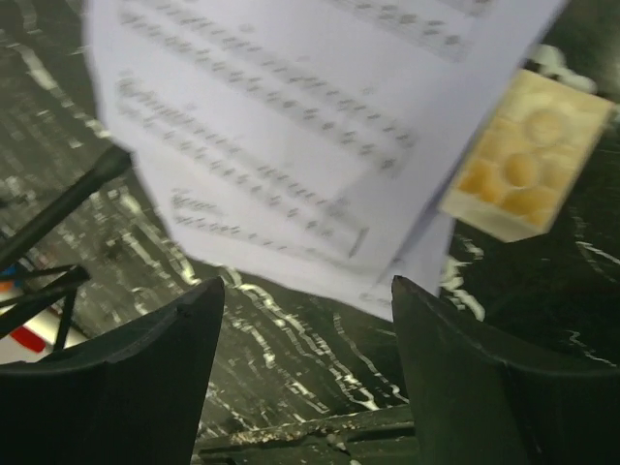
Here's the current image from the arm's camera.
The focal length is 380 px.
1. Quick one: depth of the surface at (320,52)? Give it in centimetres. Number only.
16.4
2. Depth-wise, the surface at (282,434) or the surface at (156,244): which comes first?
surface at (156,244)
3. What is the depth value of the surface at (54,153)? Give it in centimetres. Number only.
32.6
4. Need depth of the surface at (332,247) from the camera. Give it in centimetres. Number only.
22.3
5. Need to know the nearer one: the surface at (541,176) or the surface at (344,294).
surface at (541,176)
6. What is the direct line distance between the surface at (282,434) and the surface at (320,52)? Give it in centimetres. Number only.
39.3
